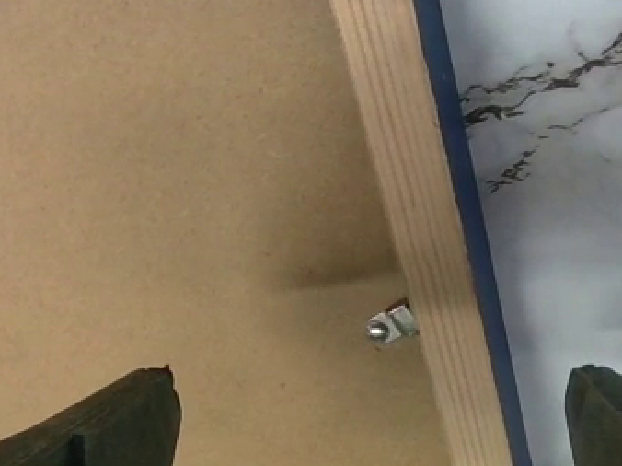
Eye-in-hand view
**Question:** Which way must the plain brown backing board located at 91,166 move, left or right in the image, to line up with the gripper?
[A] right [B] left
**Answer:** [A] right

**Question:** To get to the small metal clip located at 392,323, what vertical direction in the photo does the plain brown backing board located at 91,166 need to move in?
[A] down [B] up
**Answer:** [A] down

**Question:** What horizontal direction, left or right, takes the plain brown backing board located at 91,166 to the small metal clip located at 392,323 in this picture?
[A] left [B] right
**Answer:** [B] right

